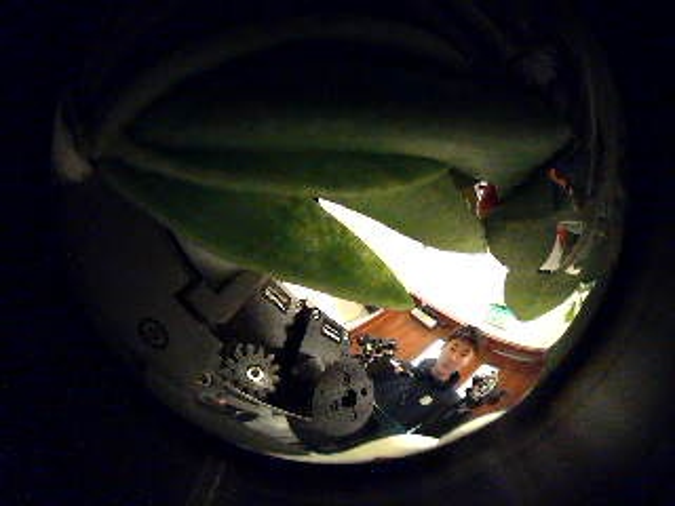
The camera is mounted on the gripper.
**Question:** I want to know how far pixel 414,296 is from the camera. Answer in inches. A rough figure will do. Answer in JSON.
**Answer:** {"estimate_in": 46}

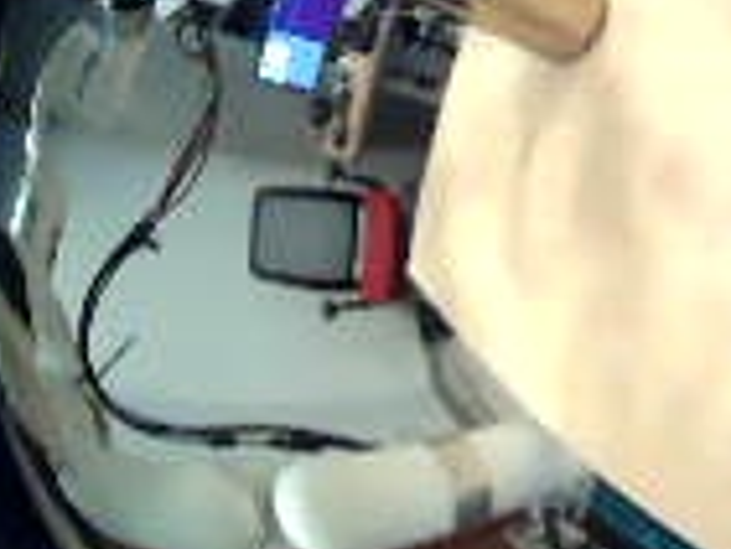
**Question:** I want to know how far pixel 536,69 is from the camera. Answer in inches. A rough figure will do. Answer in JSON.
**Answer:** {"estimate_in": 16}

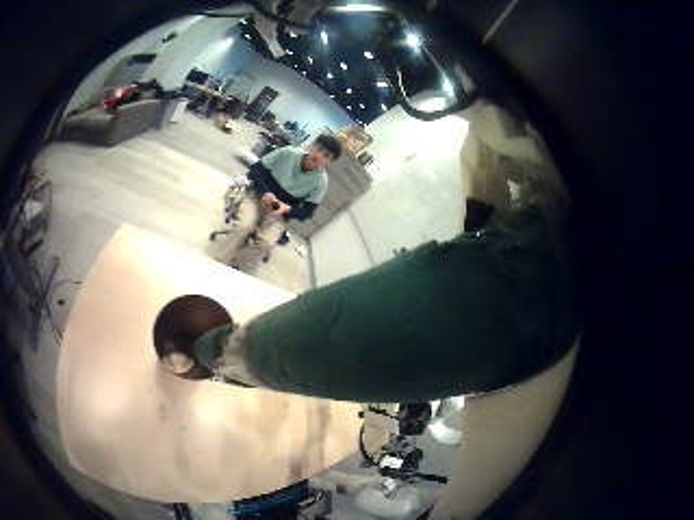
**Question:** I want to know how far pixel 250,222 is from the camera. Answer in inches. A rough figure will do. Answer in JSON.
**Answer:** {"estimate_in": 41}

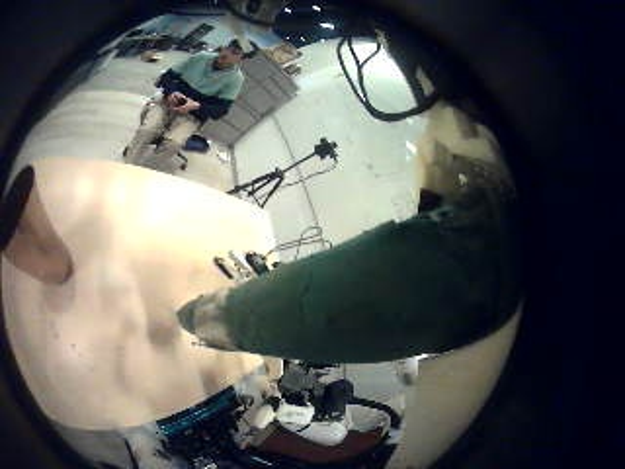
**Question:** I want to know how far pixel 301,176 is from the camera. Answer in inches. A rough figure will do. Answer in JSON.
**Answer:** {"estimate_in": 46}

